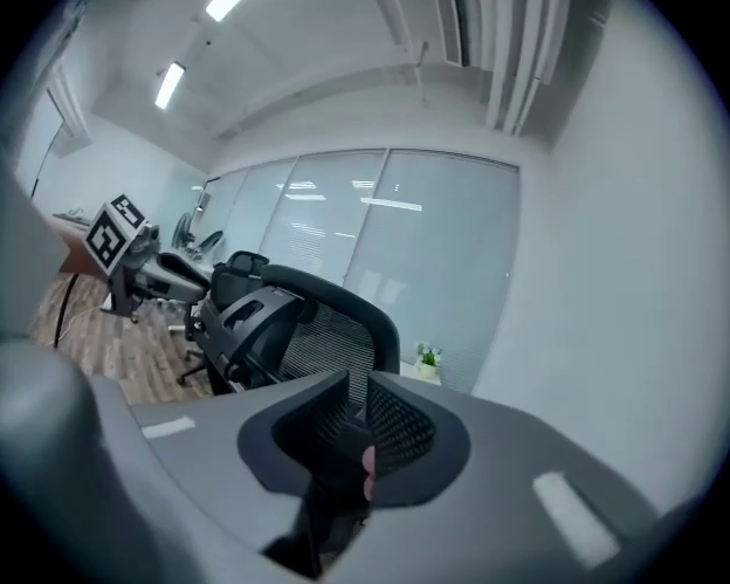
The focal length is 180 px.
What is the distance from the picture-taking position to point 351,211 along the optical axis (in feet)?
4.40

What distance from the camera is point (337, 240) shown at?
1355 mm

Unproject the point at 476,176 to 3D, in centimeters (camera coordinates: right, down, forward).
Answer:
(82.1, -84.1, 103.2)

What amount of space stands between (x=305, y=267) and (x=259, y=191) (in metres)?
1.38

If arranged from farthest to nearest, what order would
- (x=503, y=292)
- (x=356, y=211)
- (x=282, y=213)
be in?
(x=282, y=213)
(x=356, y=211)
(x=503, y=292)

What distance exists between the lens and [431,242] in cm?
111.8

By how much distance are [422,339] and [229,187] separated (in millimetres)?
3369

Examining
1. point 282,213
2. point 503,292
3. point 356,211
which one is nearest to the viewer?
point 503,292

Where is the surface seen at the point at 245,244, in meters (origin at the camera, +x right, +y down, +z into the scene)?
(-1.390, -0.553, 1.779)

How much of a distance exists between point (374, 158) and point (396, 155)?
0.19 m

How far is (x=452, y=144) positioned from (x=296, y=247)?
5.177 feet

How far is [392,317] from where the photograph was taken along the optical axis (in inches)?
45.72

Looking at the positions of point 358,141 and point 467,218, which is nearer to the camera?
point 467,218

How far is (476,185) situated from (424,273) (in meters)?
0.76

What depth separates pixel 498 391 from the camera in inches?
33.61

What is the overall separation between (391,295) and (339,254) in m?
0.51

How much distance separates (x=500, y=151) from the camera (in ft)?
3.11

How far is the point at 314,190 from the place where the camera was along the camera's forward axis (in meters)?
1.50

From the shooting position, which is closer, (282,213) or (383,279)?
(383,279)

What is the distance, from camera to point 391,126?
4.199ft

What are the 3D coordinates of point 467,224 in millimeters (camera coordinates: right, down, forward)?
(683, -449, 1045)

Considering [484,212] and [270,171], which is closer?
[484,212]

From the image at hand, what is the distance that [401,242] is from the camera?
1185 millimetres
